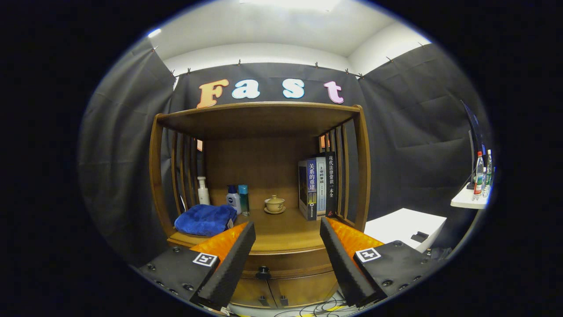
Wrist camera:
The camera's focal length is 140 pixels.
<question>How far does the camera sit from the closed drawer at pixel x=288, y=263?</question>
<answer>0.314m.</answer>
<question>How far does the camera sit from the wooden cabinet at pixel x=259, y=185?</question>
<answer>0.652m.</answer>
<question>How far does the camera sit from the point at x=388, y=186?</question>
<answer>0.982m.</answer>
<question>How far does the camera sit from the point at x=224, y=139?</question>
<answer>0.631m.</answer>
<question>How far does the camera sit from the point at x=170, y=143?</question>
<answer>0.915m.</answer>
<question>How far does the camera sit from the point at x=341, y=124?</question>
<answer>0.451m.</answer>
